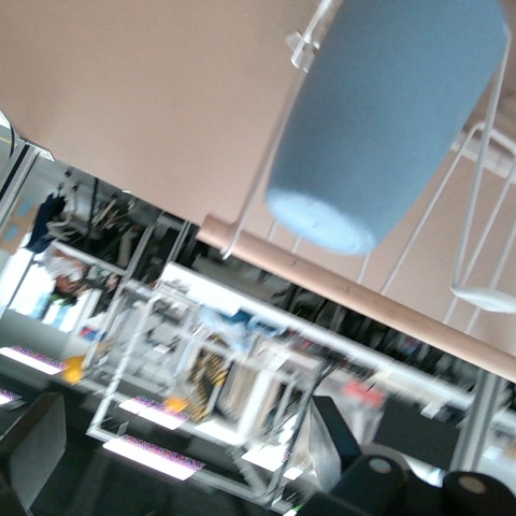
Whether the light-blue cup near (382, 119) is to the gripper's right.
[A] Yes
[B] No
[A]
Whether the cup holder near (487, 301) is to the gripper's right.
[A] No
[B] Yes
[B]
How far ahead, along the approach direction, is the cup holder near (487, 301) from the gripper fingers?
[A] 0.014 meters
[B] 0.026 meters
[B]
